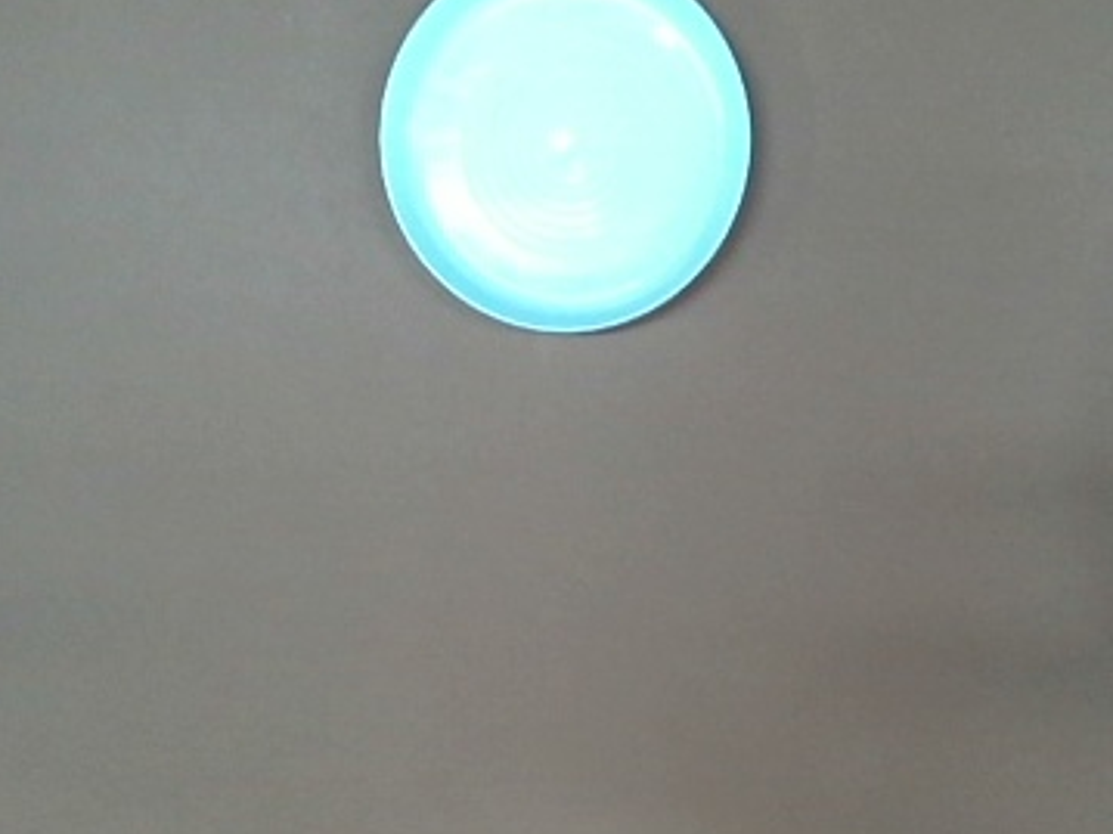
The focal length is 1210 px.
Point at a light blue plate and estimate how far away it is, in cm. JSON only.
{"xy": [565, 103], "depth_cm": 60.0}
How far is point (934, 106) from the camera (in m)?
0.596
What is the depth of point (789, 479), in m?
0.634
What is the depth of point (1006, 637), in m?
0.643
